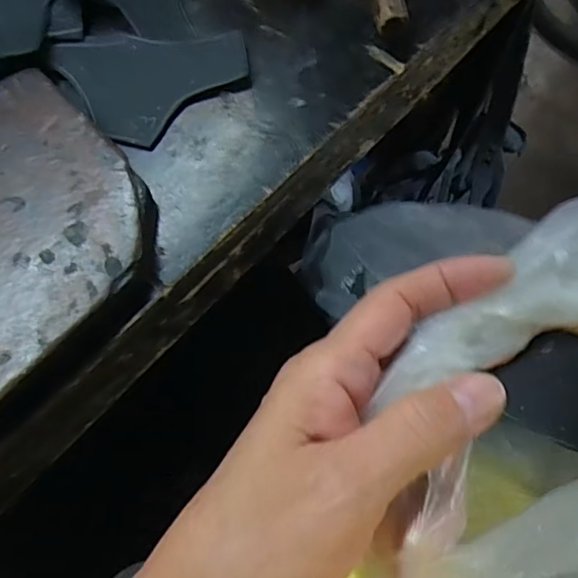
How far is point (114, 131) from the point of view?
0.351 metres

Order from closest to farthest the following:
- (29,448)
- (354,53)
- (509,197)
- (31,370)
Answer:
(31,370)
(29,448)
(354,53)
(509,197)

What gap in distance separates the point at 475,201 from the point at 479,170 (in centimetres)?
5.7

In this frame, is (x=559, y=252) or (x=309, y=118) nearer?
(x=559, y=252)

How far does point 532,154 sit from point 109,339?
1.128 m

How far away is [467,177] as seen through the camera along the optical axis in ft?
2.732

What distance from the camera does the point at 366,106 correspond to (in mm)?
371

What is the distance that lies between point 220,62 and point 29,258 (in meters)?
0.180

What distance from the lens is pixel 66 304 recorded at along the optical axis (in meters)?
0.303

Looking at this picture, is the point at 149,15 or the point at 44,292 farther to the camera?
the point at 149,15

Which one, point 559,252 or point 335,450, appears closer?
point 335,450

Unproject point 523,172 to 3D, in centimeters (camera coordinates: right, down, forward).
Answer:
(50.3, -25.0, 116.4)

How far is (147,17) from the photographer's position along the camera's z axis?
380mm

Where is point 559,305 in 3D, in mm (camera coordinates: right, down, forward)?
(102, 6, 205)

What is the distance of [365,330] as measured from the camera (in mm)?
179

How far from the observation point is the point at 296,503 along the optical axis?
0.485 feet

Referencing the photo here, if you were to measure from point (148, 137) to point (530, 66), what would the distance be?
1.160 metres

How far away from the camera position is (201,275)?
1.132 feet

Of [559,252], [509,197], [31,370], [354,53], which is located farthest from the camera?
[509,197]

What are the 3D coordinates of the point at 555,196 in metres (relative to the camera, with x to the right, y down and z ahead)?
(0.552, -0.191, 1.123)

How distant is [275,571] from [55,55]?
0.355m

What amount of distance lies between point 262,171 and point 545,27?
1.228m

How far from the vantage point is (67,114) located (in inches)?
13.37
